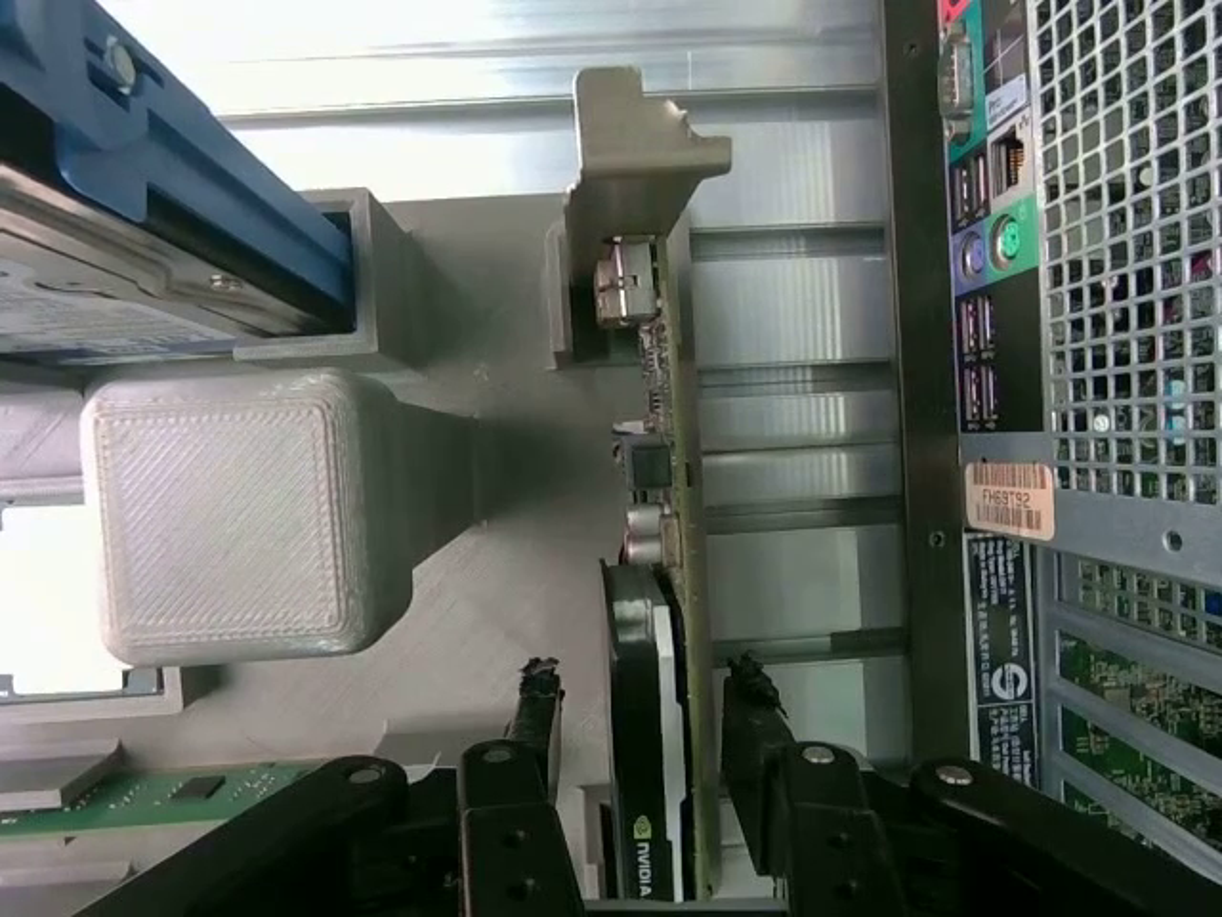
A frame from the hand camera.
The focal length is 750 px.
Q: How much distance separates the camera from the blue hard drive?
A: 79 mm
